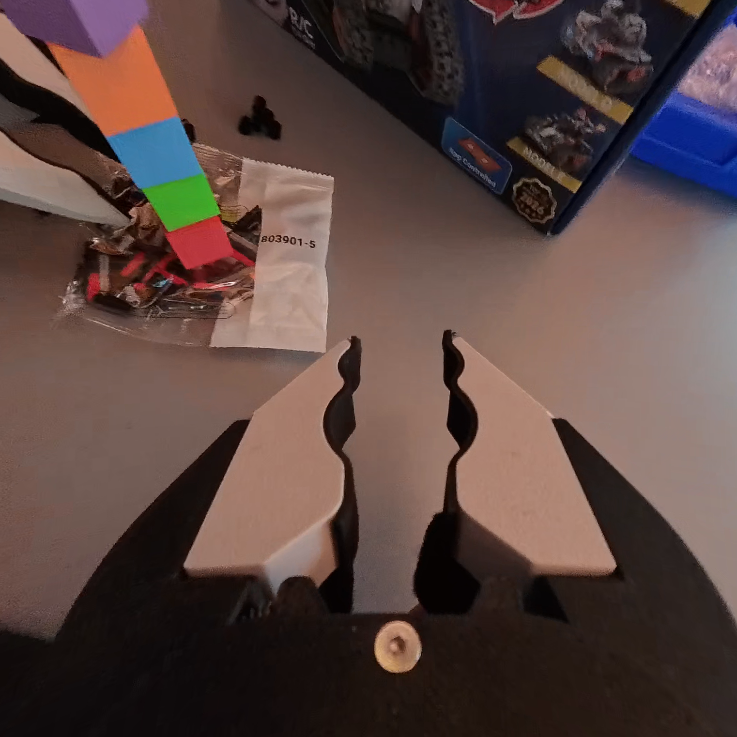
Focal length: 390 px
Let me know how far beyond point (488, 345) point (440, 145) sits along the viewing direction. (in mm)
45
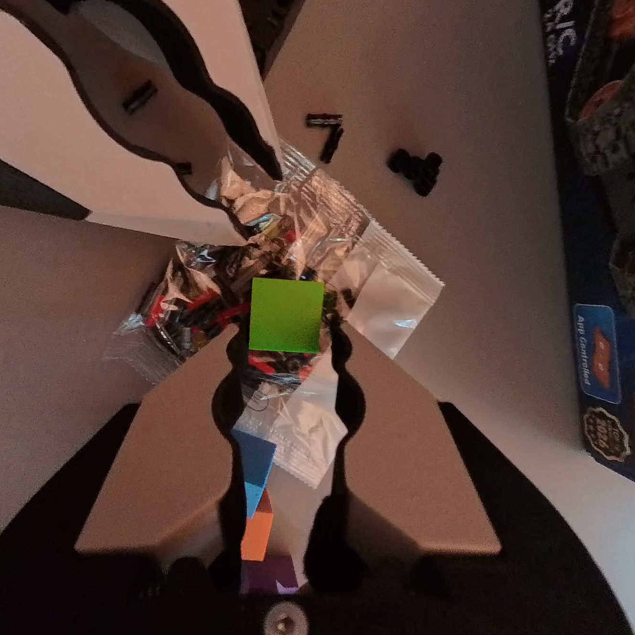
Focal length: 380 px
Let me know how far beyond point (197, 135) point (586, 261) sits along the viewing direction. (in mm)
31
